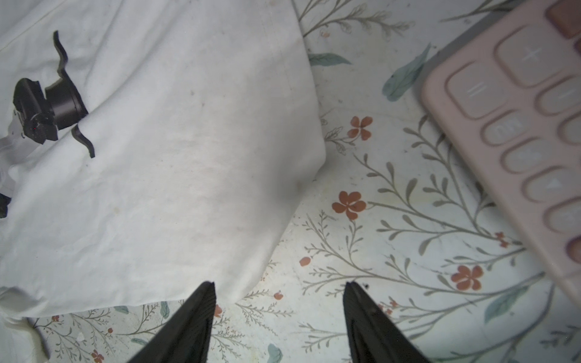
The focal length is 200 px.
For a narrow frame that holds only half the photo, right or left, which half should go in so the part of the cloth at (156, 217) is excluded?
right

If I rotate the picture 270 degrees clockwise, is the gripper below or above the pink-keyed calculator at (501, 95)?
below

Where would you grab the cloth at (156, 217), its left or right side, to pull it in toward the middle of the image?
right

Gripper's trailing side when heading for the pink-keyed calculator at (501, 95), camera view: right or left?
left

